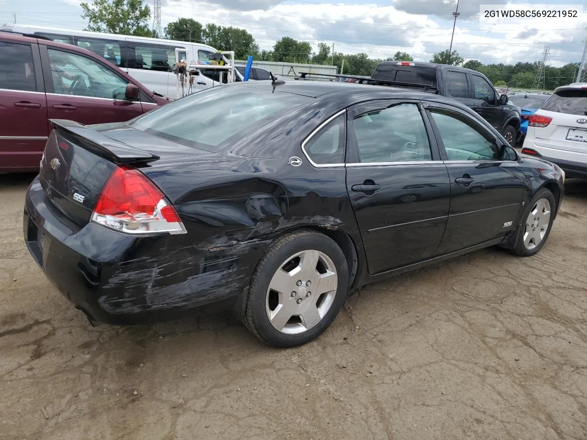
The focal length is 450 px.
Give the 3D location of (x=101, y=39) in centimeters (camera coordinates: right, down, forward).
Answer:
(-511, -482, 1188)

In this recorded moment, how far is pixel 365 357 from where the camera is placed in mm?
2682

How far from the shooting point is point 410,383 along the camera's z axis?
2.49 meters

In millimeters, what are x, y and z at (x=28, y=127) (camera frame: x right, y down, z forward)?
(-3029, -1060, 5094)

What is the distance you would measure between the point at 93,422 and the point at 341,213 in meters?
1.66

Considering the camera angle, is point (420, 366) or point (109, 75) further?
point (109, 75)

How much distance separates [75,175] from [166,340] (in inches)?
43.2

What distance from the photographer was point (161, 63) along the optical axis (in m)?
12.6

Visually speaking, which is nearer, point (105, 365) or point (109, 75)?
point (105, 365)

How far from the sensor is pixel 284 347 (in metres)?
2.65

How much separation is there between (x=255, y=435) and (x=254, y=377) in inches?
15.8

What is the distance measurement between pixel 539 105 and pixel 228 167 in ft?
45.2

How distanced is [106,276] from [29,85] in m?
4.20

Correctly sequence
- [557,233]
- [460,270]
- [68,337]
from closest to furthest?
1. [68,337]
2. [460,270]
3. [557,233]

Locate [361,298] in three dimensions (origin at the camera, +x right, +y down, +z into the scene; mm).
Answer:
(517, 601, 3408)

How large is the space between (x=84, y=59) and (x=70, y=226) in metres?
4.10

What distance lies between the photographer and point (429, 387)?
2.47 m

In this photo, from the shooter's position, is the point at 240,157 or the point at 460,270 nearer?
the point at 240,157

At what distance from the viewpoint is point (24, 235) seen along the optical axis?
2.69 m

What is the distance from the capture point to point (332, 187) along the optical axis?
260 cm

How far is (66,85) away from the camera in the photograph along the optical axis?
5.37m

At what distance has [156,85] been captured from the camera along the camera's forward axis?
12492 millimetres

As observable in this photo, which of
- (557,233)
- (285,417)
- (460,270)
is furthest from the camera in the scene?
(557,233)
